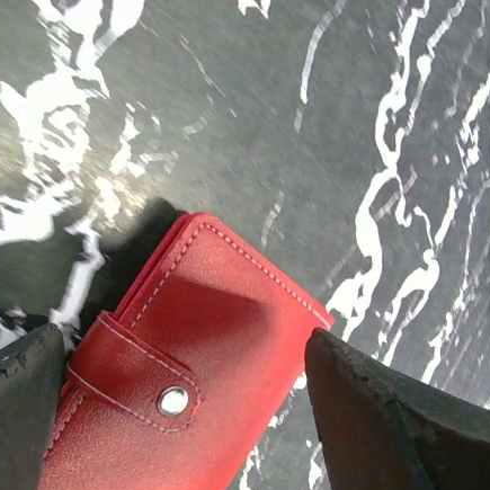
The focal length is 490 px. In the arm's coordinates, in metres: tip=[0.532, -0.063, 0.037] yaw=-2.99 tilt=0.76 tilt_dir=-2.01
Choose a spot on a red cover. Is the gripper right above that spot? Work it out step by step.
Red cover: at (213, 321)
Going straight down, the gripper lands at: (181, 332)
Offset right in the picture ≈ 0.011 m
Offset up in the picture ≈ 0.003 m
Picture right, in the arm's axes = (cos(yaw), sin(yaw)) = (cos(-2.99), sin(-2.99)) = (-0.989, -0.151)
Picture up, in the arm's axes = (-sin(yaw), cos(yaw)) = (0.151, -0.989)
Move = offset right × picture right + offset up × picture up = 0.011 × (-0.989, -0.151) + 0.003 × (0.151, -0.989) = (-0.010, -0.005) m
Target = tip + move = (0.532, -0.063) + (-0.010, -0.005) = (0.522, -0.068) m
Distance to move = √((-0.010)² + (-0.005)²) = 0.011 m
Lined up (within 0.02 m)? 0.011 < 0.02, so yes
